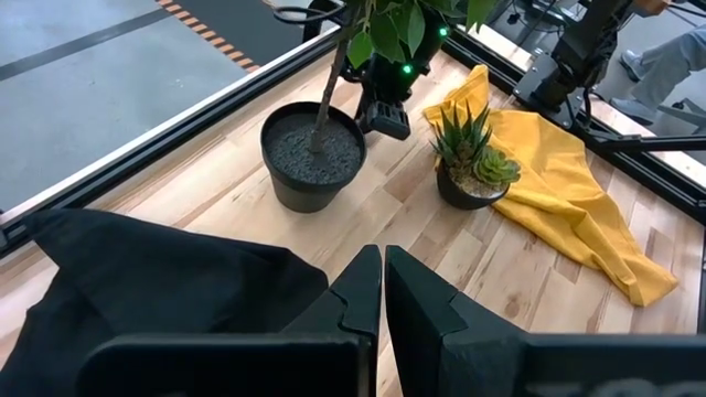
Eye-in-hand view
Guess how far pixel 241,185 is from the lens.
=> 46.4 cm.
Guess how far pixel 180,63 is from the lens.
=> 166.6 cm.
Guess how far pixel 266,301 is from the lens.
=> 36.8 cm.
